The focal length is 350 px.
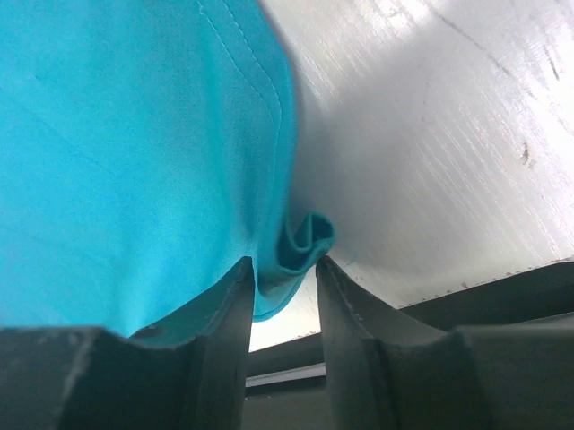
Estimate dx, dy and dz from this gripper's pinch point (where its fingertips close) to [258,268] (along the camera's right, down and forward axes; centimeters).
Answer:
(-1.2, 0.4, 0.9)

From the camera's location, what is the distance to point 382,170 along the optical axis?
0.441 feet

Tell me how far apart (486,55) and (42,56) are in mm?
178

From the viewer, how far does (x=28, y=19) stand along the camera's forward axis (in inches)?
5.76

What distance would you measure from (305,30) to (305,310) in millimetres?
142

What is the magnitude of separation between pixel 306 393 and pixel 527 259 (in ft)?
0.568

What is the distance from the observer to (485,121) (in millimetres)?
112

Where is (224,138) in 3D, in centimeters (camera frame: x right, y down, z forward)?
(-2.6, -3.4, 14.0)

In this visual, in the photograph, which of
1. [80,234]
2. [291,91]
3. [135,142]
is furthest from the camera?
[80,234]

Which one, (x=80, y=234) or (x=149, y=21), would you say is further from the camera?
(x=80, y=234)

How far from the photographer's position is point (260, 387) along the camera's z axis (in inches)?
10.50

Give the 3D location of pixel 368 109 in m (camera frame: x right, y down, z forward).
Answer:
(0.028, -0.040, 0.125)

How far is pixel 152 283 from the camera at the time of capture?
216 mm

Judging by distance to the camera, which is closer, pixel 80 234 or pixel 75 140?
pixel 75 140

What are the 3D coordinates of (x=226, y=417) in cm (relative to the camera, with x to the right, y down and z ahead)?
(-1.4, 4.5, 7.9)

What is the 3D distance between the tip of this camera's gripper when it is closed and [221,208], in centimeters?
4.0

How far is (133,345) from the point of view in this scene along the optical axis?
4.0 centimetres

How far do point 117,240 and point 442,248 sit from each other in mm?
181

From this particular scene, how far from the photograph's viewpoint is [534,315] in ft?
0.454

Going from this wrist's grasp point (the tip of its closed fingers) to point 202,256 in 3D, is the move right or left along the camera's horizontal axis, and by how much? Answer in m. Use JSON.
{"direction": "left", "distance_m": 0.045}

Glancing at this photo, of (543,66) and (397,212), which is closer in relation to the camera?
(543,66)

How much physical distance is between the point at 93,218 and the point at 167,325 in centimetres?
16.2

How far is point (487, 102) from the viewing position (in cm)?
10.9

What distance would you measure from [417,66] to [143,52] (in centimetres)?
10.0

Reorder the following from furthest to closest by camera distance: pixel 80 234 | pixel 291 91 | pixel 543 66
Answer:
pixel 80 234 > pixel 291 91 > pixel 543 66

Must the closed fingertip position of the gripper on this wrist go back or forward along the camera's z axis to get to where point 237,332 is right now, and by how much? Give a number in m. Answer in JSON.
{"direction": "back", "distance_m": 0.055}

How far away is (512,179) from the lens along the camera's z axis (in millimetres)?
117
